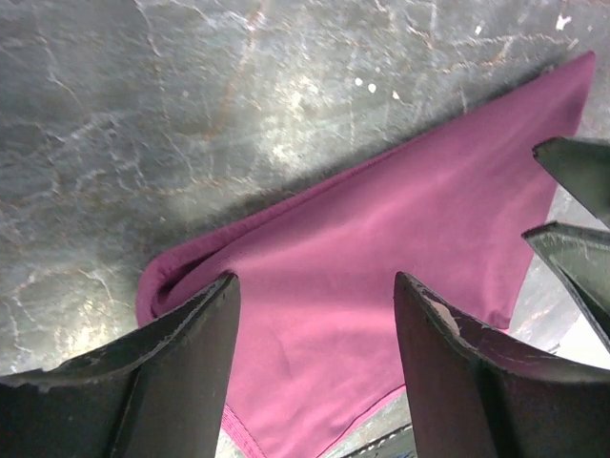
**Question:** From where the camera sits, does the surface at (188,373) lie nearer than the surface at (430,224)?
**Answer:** Yes.

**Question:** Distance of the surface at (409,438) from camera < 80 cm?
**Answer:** Yes.

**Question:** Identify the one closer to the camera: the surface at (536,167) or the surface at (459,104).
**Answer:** The surface at (459,104) is the nearer one.

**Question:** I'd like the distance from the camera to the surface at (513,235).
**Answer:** Roughly 27.1 cm from the viewpoint.

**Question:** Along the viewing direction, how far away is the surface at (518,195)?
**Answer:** I'd say 24.6 cm.

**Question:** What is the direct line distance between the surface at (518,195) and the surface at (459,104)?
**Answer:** Best guess: 9.6 cm.

